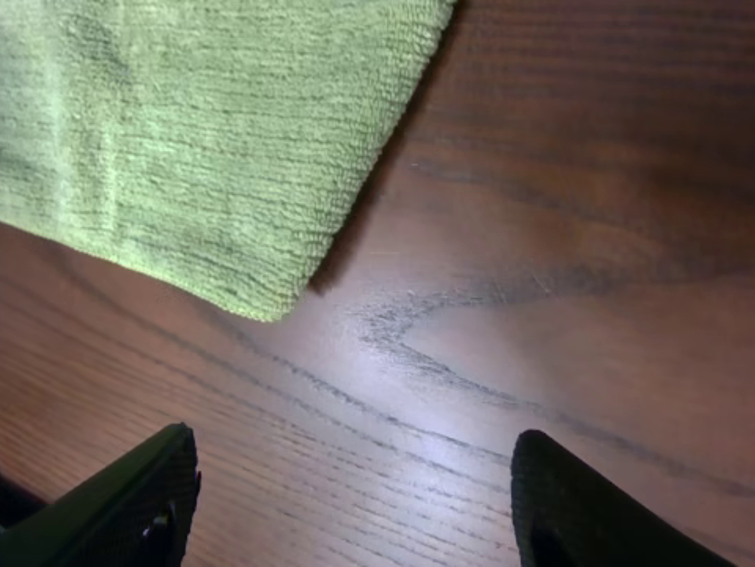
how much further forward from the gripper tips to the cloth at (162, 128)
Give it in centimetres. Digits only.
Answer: 13.7
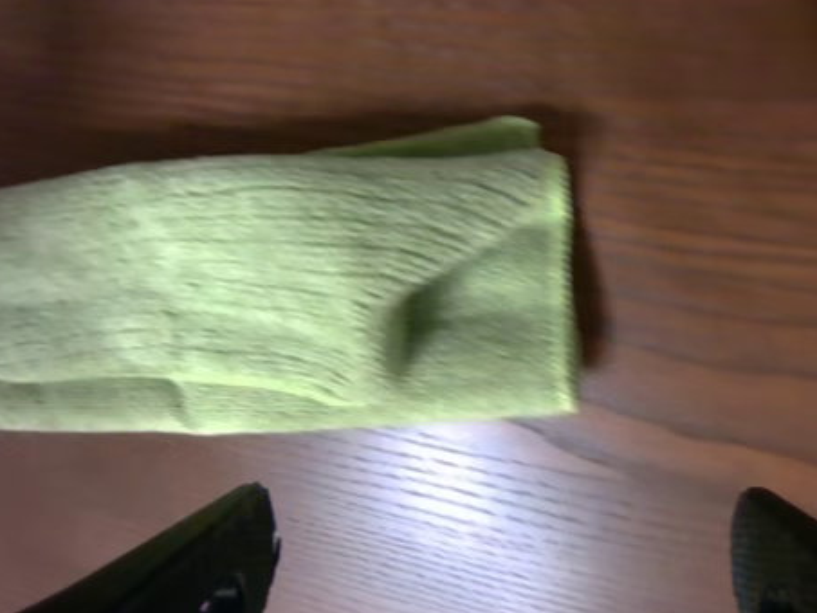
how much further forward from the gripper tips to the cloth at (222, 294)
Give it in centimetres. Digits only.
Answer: 12.0
